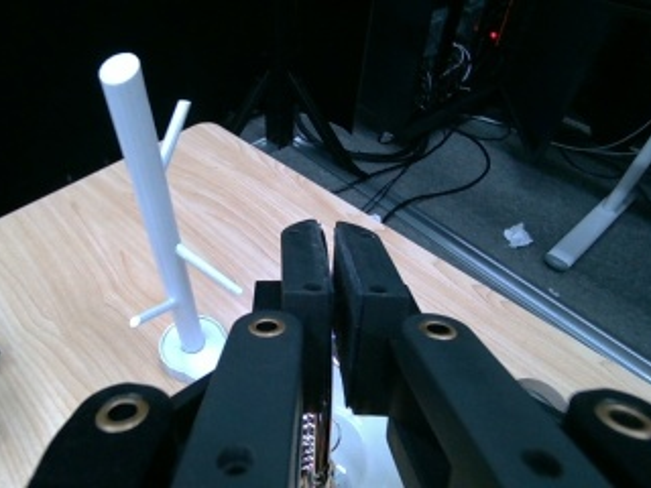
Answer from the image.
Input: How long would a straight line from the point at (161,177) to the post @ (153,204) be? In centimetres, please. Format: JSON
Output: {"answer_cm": 1.7}
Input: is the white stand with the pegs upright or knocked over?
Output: It's upright.
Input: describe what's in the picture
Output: A black gripper points over a light wood-grain table holding a white stand with pegs, with cables and dark equipment on the floor behind.
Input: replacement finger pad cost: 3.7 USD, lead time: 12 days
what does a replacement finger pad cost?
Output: It costs 3.7 USD.
